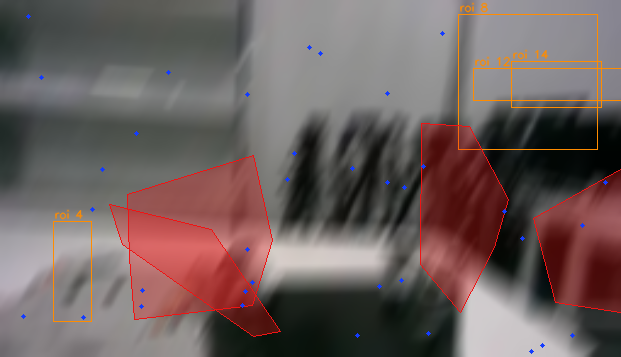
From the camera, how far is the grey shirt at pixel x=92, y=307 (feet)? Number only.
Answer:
1.2
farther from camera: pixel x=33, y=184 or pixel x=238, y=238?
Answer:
pixel x=33, y=184
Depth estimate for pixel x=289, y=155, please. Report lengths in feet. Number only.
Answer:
5.3
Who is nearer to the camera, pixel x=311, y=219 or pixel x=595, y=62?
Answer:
pixel x=311, y=219
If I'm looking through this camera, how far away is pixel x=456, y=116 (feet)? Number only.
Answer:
5.8
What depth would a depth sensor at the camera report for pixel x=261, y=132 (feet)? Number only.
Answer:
5.2
